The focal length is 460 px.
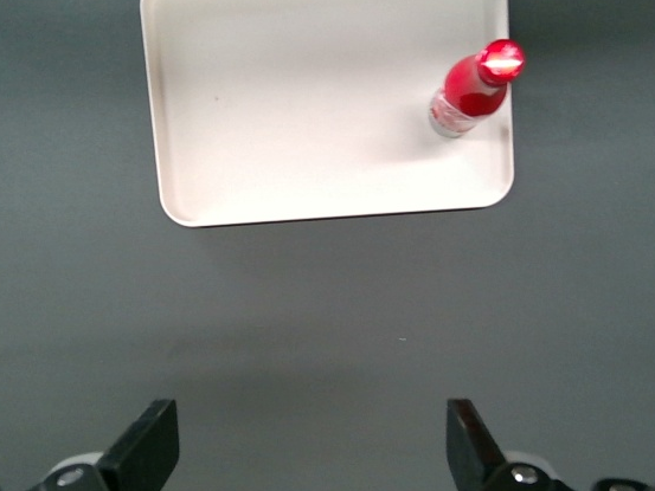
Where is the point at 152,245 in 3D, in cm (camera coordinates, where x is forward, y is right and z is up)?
(51.8, -19.8, 0.0)

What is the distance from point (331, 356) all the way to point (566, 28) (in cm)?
43.1

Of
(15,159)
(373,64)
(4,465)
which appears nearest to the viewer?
(373,64)

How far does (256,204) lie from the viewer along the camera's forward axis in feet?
1.653

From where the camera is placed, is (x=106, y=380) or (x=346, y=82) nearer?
(x=346, y=82)

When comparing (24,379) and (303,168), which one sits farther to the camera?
(24,379)

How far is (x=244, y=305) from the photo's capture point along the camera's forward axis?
20.41 inches

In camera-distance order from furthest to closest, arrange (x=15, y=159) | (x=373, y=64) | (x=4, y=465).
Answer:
(x=4, y=465) > (x=15, y=159) > (x=373, y=64)

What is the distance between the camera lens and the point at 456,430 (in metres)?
0.123

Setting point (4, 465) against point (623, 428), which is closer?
point (623, 428)

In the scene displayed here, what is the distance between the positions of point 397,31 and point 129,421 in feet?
1.762

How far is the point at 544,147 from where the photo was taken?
48.0 centimetres

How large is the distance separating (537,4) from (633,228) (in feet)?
0.849

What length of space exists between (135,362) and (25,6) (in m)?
0.412

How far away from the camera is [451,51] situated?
47.5cm

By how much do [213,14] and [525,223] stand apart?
401 millimetres

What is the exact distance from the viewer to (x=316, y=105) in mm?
489

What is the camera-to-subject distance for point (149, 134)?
1.661 feet

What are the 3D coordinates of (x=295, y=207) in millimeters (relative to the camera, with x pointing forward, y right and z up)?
(502, -35, 41)

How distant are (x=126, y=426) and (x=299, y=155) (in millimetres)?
380

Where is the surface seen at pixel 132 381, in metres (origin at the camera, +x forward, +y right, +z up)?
(0.536, -0.229, -0.160)

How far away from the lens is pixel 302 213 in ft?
1.646

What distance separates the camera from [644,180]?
47.6 cm
